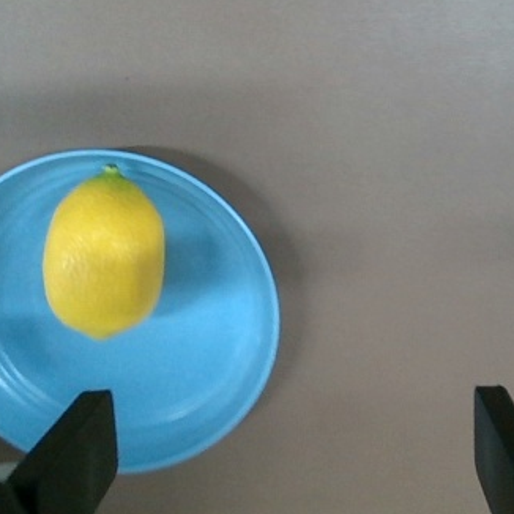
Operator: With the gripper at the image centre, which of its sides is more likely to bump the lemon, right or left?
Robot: left
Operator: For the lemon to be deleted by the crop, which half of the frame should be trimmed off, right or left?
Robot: left
